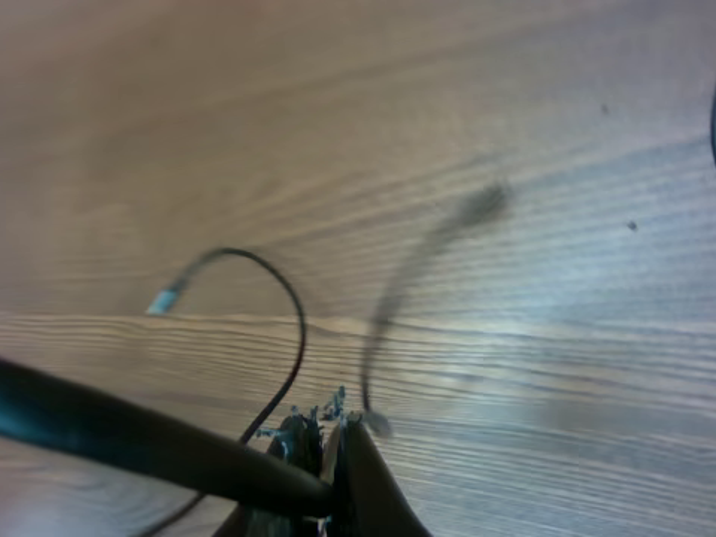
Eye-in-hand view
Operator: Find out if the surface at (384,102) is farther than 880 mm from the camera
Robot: no
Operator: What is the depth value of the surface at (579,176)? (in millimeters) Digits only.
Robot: 332
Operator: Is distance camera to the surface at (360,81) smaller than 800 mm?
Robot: yes
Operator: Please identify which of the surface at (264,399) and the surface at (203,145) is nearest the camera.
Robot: surface at (264,399)
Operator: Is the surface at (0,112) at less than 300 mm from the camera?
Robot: no
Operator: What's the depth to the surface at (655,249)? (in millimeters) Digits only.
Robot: 308
